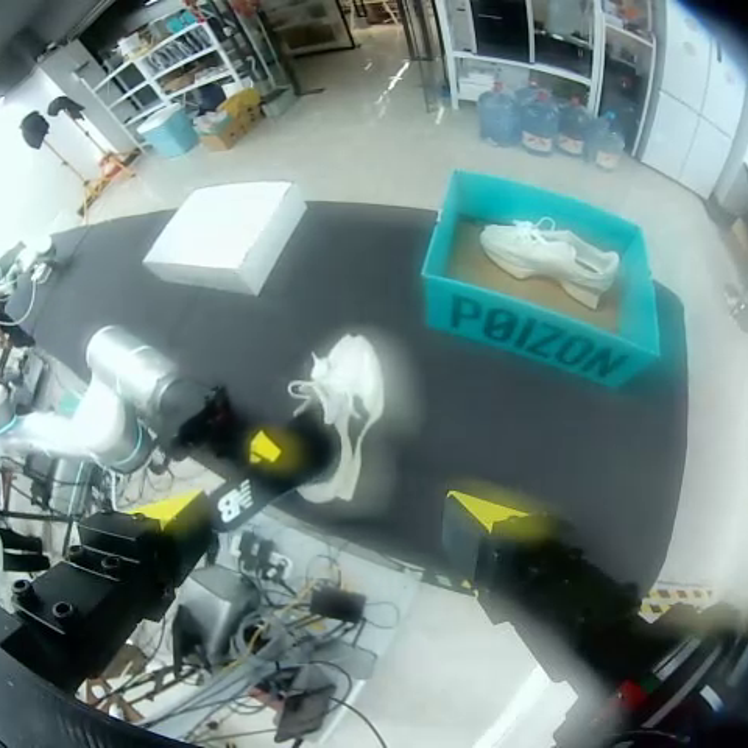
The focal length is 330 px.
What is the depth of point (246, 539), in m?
1.161
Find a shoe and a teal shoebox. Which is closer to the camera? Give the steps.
Shoe: at (343, 385), depth ≈ 52.2 cm
Teal shoebox: at (606, 343), depth ≈ 35.5 cm
Depths: 35.5 < 52.2
Answer: teal shoebox
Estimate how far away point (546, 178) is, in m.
1.459
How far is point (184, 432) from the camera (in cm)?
40.9
